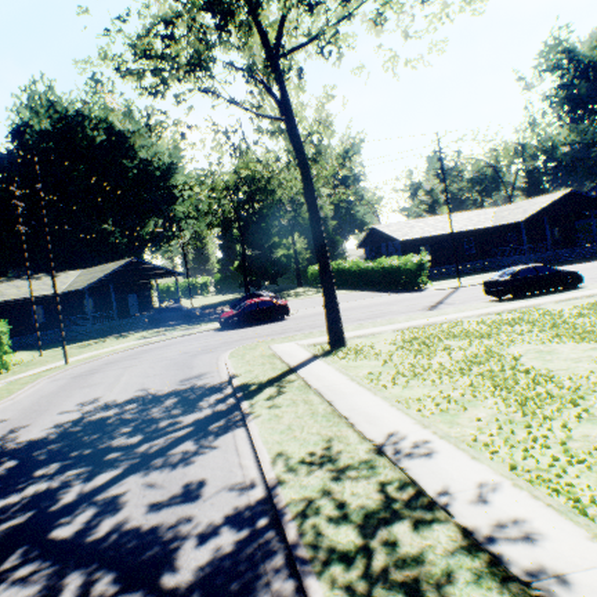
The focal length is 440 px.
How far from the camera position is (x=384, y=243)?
5134 cm

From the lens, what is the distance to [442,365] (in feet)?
45.4

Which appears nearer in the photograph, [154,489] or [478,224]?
[154,489]

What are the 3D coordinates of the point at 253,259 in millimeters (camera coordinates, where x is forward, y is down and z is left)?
(66533, -6033, 7104)

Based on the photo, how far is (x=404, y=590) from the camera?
494 centimetres

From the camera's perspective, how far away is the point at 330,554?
5595 mm

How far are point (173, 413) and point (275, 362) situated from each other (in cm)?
525

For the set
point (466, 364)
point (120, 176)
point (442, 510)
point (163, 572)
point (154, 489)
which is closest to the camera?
point (163, 572)

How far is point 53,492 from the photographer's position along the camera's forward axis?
820cm

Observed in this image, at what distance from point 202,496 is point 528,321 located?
15401mm

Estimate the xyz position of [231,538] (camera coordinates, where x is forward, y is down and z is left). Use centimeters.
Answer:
(630, 334, 97)

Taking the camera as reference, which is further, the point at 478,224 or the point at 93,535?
the point at 478,224

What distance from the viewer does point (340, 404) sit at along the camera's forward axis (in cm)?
1115

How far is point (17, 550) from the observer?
640cm

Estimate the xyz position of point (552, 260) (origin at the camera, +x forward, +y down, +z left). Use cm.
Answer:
(4898, -405, -2565)

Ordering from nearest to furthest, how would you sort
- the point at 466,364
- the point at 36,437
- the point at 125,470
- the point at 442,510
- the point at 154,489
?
the point at 442,510 < the point at 154,489 < the point at 125,470 < the point at 36,437 < the point at 466,364

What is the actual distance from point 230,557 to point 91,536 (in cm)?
238

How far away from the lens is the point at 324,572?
209 inches

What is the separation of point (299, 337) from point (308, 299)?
76.9ft

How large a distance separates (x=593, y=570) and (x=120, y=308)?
149ft

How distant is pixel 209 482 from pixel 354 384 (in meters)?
5.68

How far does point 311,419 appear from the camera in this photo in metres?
10.3
